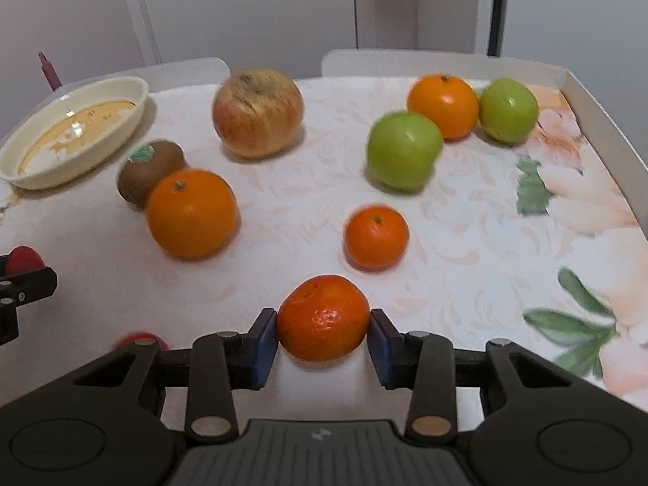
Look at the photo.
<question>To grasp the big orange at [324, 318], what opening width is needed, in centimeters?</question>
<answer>3.4 cm.</answer>
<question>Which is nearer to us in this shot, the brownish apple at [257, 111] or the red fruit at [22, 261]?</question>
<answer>The red fruit.</answer>
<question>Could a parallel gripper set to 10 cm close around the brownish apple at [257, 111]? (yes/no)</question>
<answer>Yes.</answer>
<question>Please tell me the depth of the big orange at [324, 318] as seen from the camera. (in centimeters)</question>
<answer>12.6 cm.</answer>
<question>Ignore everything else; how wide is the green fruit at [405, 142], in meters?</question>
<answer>0.045 m.</answer>
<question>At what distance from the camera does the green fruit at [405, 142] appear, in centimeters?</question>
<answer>22.6 cm.</answer>
